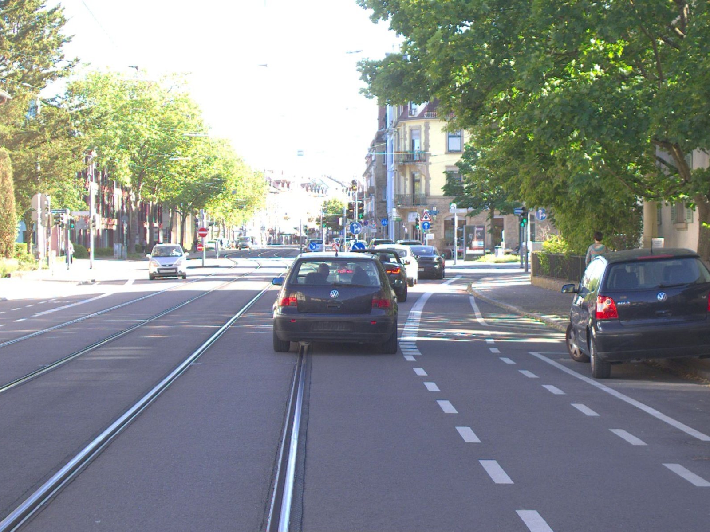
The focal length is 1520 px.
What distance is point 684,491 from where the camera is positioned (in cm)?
969

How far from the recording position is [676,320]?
1718cm

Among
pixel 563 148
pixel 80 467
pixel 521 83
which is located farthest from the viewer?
pixel 563 148

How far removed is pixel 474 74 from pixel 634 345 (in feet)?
36.4

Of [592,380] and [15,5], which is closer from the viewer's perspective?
[592,380]

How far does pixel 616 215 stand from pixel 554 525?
31.0m

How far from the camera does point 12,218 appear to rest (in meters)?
61.4

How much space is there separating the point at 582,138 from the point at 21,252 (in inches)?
1438

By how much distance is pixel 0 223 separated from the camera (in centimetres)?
6132

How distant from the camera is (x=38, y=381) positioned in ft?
55.3

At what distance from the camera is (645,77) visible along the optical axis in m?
29.8

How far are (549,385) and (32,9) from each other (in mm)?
52757

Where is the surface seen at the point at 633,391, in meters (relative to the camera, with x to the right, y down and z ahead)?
(2.98, 1.33, 16.29)

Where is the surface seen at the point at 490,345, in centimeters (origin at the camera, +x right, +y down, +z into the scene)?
(204, 119, 2293)

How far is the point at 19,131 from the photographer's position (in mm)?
65768

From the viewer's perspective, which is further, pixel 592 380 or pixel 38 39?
pixel 38 39

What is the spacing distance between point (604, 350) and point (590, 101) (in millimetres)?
8529

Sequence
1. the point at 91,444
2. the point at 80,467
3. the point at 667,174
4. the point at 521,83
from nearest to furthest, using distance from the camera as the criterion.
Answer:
1. the point at 80,467
2. the point at 91,444
3. the point at 521,83
4. the point at 667,174

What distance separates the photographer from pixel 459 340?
2379 cm

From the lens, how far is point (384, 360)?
19706 mm

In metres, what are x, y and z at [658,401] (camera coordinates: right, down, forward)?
(3.03, 1.35, 15.21)

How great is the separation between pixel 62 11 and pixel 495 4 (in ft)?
142

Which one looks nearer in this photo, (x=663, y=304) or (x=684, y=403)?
(x=684, y=403)
